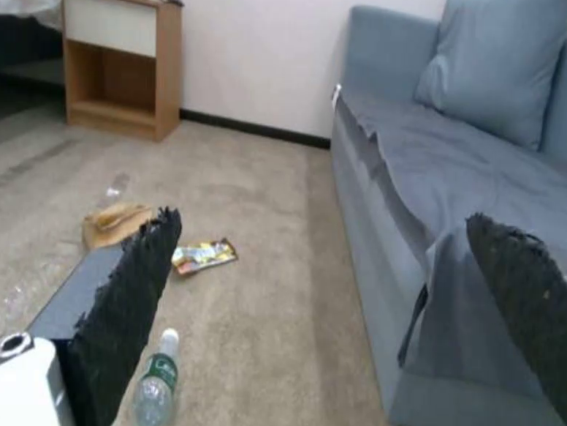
> Which object lies further away from the lens, the point at (446, 165) or the point at (296, 6)?
The point at (296, 6).
> At what distance from the camera does the point at (435, 201) appear?
57.8 centimetres.
> I need to know which is nearer the camera, the point at (131, 83) or the point at (199, 311).
The point at (199, 311).
> what depth is the point at (104, 224) at
90.6 centimetres.
> How far is the point at (435, 201) located from the point at (215, 214)?
75.3 centimetres.
> what is distance of the point at (215, 214) to the camera
116.6 centimetres.
